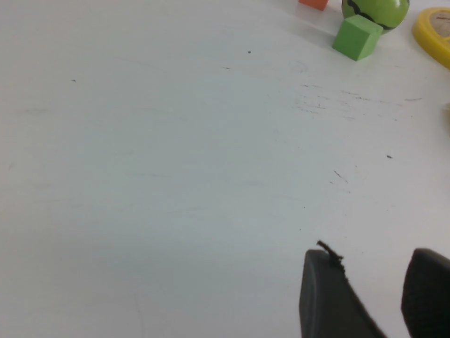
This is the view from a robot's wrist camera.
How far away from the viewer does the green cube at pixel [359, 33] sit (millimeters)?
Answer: Approx. 459mm.
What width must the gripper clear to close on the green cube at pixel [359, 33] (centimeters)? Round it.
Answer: Approx. 4cm.
